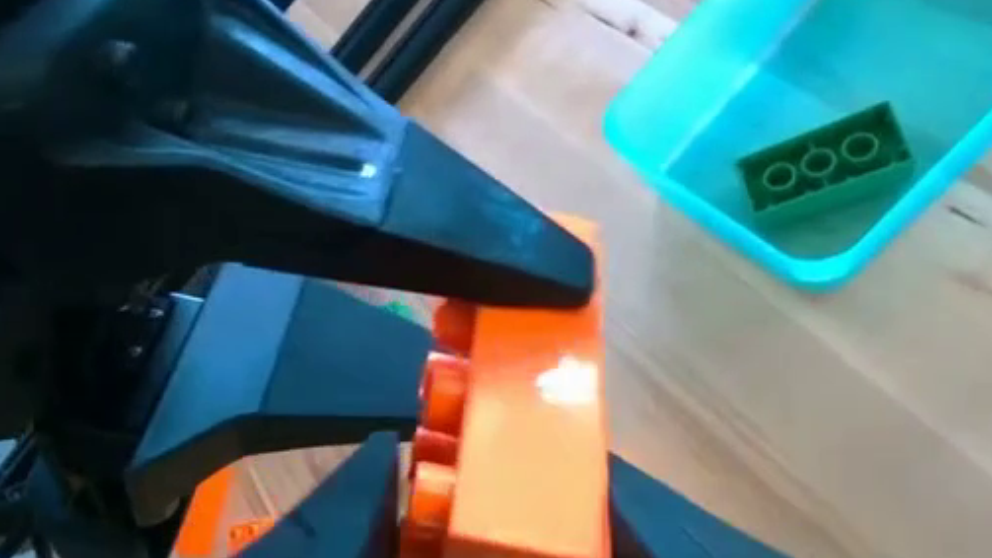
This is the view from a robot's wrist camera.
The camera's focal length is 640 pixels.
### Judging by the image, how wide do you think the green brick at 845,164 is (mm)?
about 39 mm

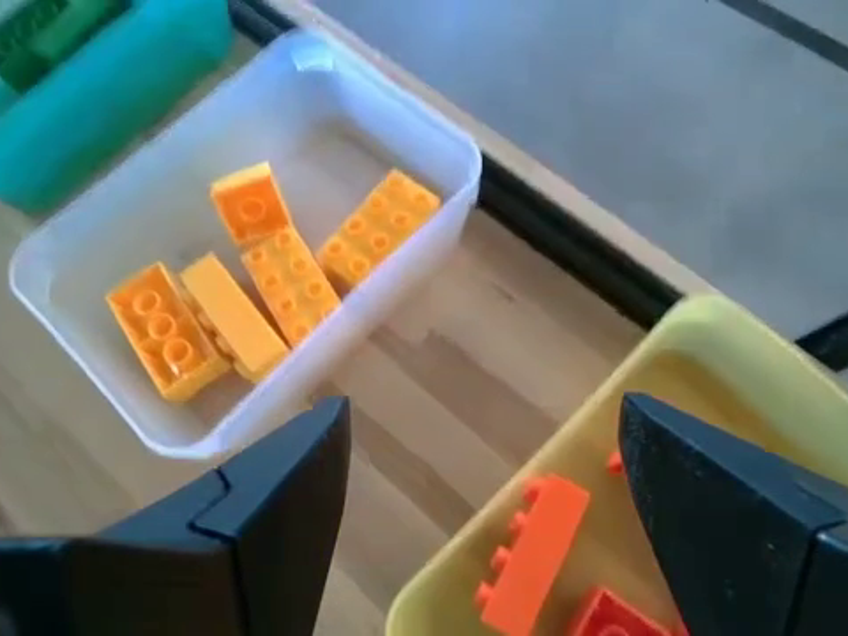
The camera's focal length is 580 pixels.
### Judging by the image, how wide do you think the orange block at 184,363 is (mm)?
about 32 mm

